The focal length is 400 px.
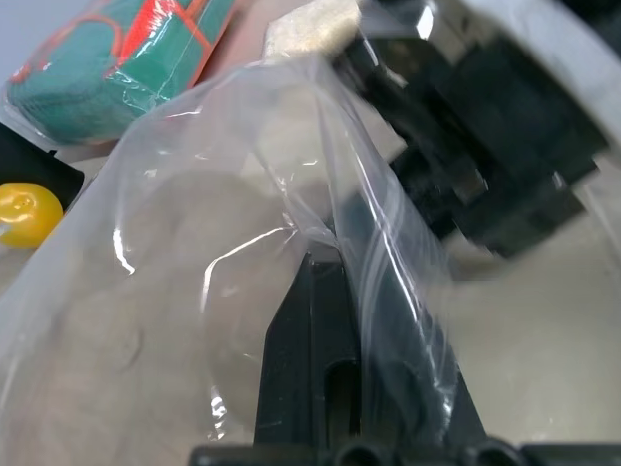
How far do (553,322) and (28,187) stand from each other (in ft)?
1.42

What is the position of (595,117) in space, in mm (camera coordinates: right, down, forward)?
(64, -26, 88)

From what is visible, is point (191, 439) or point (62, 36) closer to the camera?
point (191, 439)

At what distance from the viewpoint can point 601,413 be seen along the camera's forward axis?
0.13 m

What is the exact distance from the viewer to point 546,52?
87 mm

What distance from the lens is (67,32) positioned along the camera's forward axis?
379 millimetres

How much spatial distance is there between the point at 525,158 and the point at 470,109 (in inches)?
0.61

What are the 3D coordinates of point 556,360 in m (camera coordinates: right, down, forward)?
(0.089, 0.046, 0.142)

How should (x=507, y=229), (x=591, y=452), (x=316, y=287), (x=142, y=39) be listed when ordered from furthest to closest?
(x=142, y=39), (x=507, y=229), (x=316, y=287), (x=591, y=452)

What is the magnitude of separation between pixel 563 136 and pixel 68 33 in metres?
0.45

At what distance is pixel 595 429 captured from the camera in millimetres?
126

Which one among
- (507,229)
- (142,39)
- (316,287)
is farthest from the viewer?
(142,39)

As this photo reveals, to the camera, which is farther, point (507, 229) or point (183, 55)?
point (183, 55)

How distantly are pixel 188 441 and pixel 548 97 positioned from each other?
16.5cm

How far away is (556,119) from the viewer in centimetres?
8.2

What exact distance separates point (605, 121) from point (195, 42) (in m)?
0.38

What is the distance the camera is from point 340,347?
62 mm

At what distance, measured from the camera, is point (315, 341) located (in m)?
0.06

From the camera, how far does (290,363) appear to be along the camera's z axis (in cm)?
6.1

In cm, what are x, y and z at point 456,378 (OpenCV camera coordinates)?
(2.4, 2.4, 6.4)

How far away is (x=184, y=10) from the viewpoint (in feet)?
1.22

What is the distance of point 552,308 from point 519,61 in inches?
4.13
